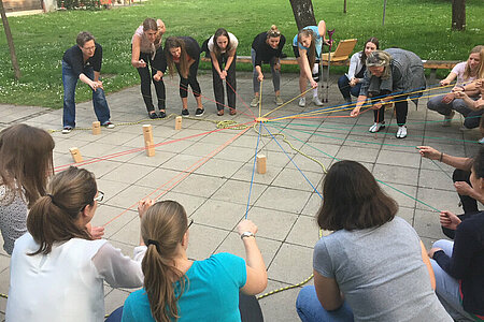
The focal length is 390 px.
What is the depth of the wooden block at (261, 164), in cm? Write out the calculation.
Opposite edges: (261, 154), (261, 174)
Physical span ≈ 22.8 cm
Apparent span = 174 - 154 = 20 px
Depth = focal length × physical span / apparent span = 390 × 22.8 / 20 = 444.6 cm
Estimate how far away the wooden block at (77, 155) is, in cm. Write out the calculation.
Opposite edges: (73, 147), (79, 163)
Physical span ≈ 21.9 cm
Apparent span = √((79 - 73)² + (163 - 147)²) = 17 px
Depth = focal length × physical span / apparent span = 390 × 21.9 / 17 = 502.4 cm
